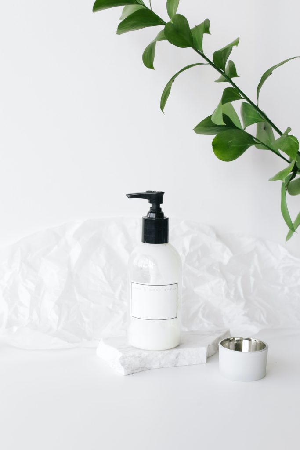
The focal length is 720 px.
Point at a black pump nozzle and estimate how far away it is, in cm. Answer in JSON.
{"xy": [153, 218], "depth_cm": 88.3}
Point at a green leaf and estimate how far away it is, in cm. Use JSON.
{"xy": [285, 208], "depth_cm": 84.0}
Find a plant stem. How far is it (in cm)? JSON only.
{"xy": [243, 96], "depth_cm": 94.5}
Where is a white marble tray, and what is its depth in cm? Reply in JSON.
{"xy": [163, 358], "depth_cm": 88.5}
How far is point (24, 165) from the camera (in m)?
1.00
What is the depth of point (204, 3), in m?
1.03
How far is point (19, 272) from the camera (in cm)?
99.6
